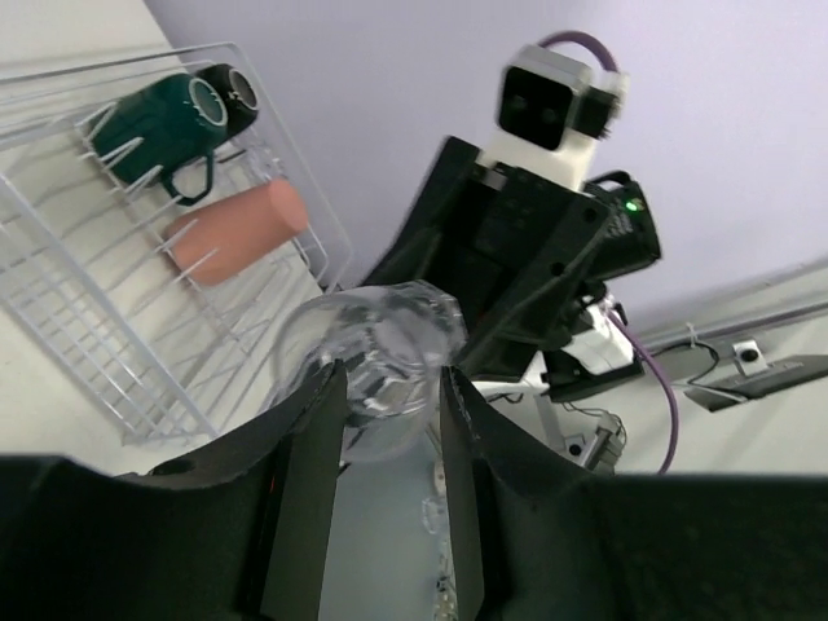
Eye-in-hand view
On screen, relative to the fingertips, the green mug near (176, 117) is higher.
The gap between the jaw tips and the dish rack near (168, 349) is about 45.0 centimeters.
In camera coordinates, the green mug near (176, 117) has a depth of 46.5 centimeters.
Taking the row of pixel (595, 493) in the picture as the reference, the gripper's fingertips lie above it.
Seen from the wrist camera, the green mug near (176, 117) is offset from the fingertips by 21.7 centimeters left.
